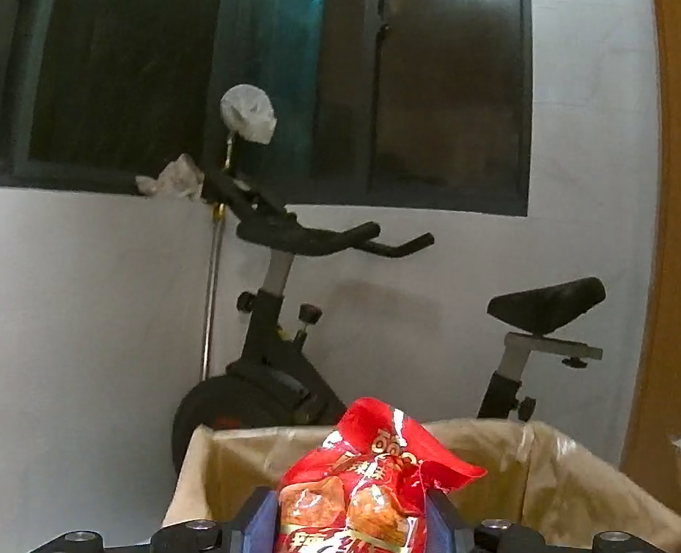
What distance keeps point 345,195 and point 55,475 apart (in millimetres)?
1107

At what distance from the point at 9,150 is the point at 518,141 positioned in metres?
1.26

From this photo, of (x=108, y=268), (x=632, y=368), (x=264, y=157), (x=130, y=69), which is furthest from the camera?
(x=264, y=157)

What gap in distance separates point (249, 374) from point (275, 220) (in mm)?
363

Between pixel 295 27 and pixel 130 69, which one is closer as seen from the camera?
pixel 130 69

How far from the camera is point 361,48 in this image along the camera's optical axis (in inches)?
63.36

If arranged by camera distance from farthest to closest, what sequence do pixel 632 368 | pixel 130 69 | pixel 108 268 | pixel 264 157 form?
pixel 264 157 > pixel 130 69 > pixel 108 268 > pixel 632 368

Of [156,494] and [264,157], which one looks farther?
[264,157]

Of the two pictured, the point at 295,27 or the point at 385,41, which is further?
the point at 295,27

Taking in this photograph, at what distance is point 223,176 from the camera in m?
1.25

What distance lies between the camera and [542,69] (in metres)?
1.26

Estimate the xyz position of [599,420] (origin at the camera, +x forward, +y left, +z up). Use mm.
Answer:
(1156, -611, -321)

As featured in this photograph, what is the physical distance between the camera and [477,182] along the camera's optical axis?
1413mm

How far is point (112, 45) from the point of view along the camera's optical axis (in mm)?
1403

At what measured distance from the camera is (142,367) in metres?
1.38

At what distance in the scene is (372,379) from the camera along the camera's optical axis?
1.45 meters

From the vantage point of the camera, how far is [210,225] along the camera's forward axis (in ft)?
5.42

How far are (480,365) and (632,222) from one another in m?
0.51

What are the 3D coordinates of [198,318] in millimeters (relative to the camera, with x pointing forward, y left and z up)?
(1600, 424, -119)

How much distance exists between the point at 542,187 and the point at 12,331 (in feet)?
4.09

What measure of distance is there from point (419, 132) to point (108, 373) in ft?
3.47

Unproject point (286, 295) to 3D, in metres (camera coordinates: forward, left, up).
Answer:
(1.570, 0.153, -0.053)

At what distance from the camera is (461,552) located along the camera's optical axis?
0.311 ft
